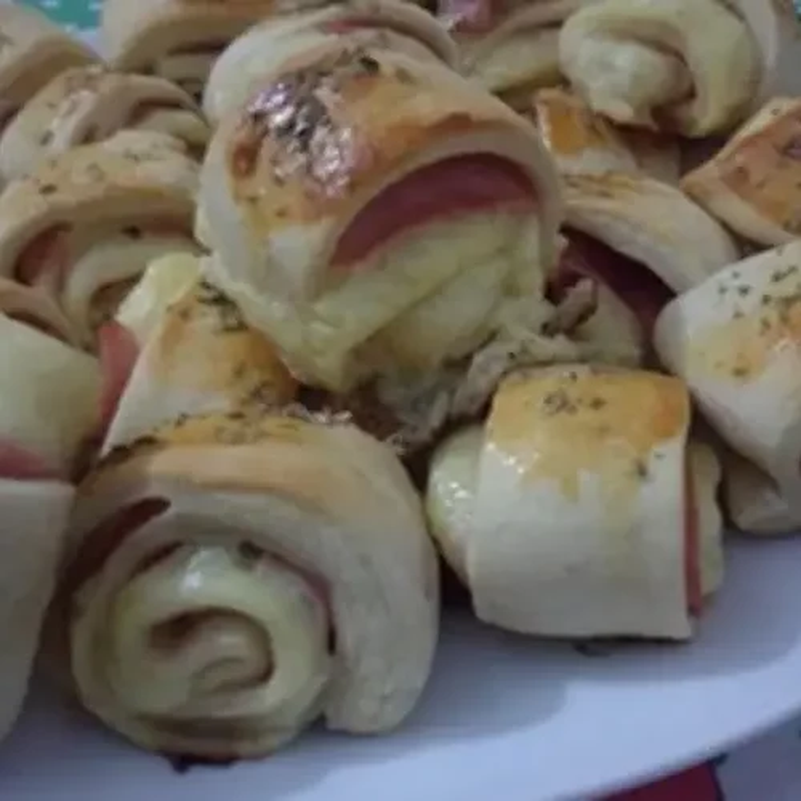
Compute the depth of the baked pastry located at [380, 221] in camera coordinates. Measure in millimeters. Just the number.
383
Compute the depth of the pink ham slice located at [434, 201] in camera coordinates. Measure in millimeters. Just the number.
387
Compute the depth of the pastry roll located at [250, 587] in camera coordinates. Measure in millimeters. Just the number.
363
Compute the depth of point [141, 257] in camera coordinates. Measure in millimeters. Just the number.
443
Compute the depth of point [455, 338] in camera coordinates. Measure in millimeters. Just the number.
393
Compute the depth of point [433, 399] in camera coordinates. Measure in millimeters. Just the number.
394
